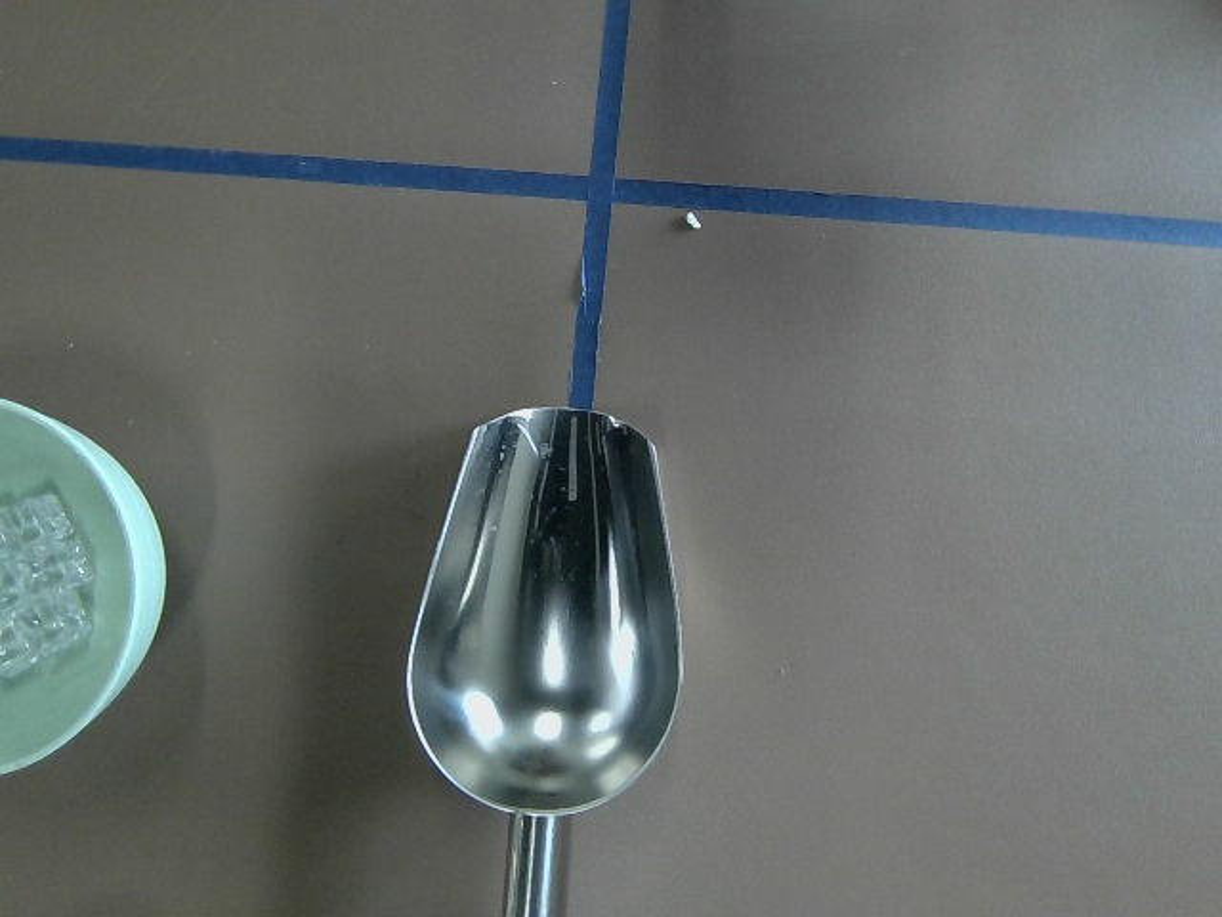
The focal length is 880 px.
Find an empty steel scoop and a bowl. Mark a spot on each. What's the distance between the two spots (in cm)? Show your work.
Empty steel scoop: at (548, 612), depth ≈ 32.3 cm
Bowl: at (94, 639), depth ≈ 35.4 cm
Difference across the image ≈ 18.5 cm
Depth difference = 35.4 - 32.3 = 3.1 cm
Total distance = sqrt(difference across the image^2 + depth difference^2) = sqrt(18.5^2 + 3.1^2) = 18.8 cm
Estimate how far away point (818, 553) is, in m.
0.35
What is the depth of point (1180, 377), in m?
0.34
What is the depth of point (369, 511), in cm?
35.9
